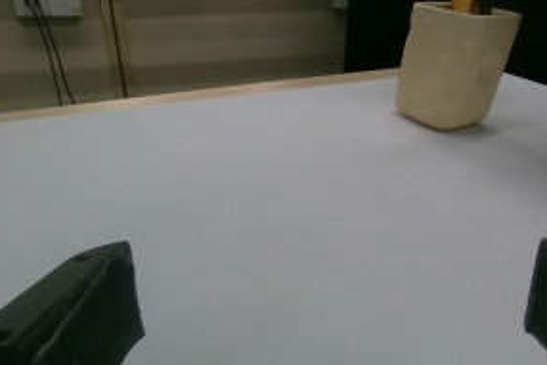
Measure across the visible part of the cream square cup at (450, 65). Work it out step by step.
Physical size ≈ 9.6 cm
Edge pixels: (404, 55), (500, 76)
Apparent size = √((500 − 404)² + (76 − 55)²) = 98 px
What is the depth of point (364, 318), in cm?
20.9
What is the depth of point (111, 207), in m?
0.274
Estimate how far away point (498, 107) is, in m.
0.503
